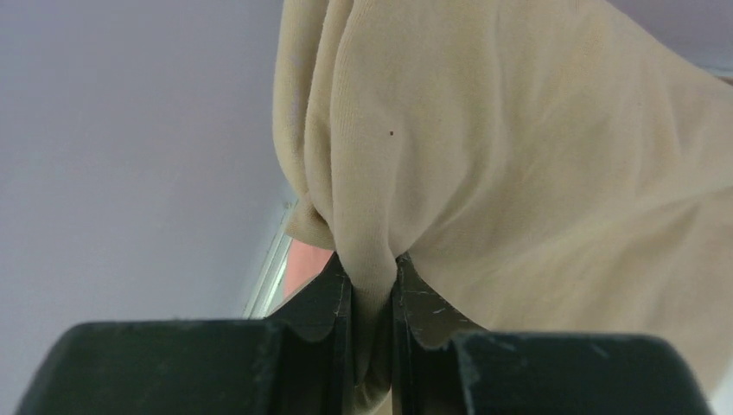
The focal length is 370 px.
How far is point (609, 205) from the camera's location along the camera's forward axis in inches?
7.70

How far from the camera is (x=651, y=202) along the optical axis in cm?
20.7

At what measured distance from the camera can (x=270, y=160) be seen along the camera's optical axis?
0.393m

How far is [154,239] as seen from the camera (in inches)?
12.67

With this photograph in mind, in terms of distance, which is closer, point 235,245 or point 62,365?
point 62,365

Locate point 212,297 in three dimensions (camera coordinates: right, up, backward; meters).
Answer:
(-0.170, -0.096, -0.393)

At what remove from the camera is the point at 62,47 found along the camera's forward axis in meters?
0.229

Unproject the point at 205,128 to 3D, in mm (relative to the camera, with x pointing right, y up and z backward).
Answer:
(-145, 68, -322)

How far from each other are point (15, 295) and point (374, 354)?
29.0cm

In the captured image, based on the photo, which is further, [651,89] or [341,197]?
[651,89]

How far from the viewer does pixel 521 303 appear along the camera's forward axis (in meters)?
0.194

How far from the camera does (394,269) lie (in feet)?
0.365

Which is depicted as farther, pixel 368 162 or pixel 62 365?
pixel 368 162

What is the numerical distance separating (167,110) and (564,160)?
283mm

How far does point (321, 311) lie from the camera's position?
83 mm

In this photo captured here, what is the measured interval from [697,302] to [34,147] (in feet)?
1.376

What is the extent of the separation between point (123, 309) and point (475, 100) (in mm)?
340

